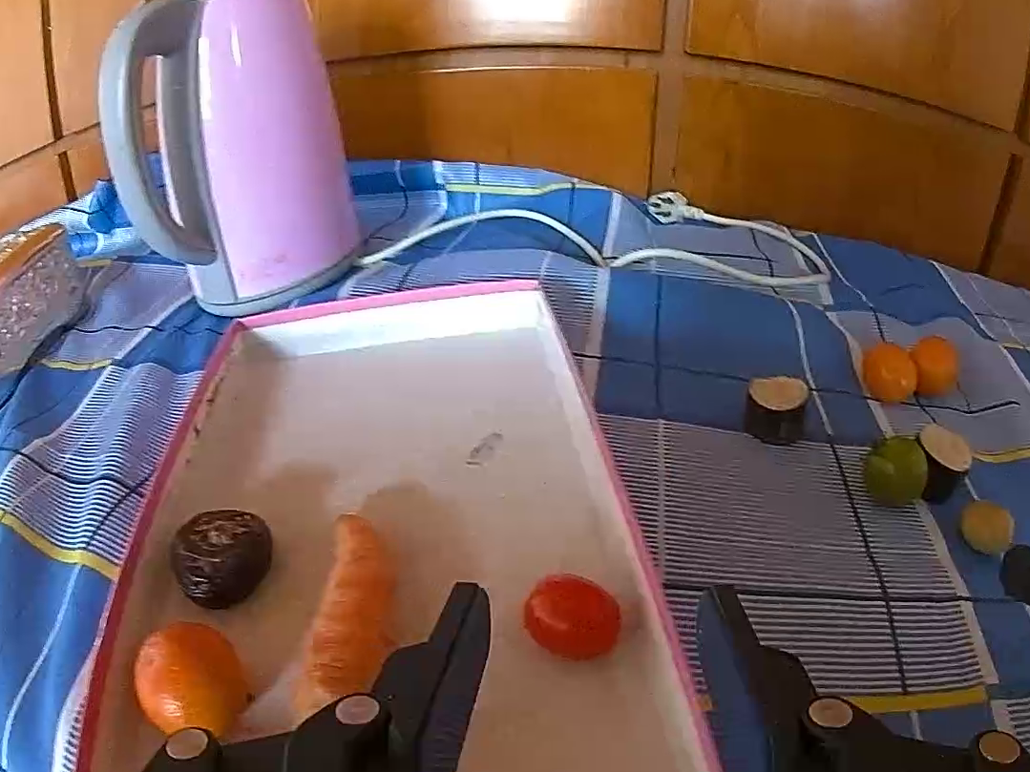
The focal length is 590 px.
With y measured upward from the image's bottom edge, is the y of the small orange citrus at (188, 677) less than the y of the pink electric kettle at (253, 133)?
=> Yes.
Would the red tomato at (573, 616) lead if the red tomato at (573, 616) and the pink electric kettle at (253, 133) got reeled in toward the camera together?
=> Yes.
If each object's y is its pixel distance from the top edge of the image, which is nearer zero, the pink electric kettle at (253, 133) or the dark wrinkled round fruit at (221, 557)?
=> The pink electric kettle.
Which side of the image is free of the blue checked cloth at (788, 543), left or right?
=> Left.
Would the pink electric kettle at (253, 133) lead if the small orange citrus at (188, 677) and the pink electric kettle at (253, 133) got reeled in toward the camera together?
=> No.
Is a small rightward camera yaw a good way to centre the orange carrot at (348, 610)?
=> No.
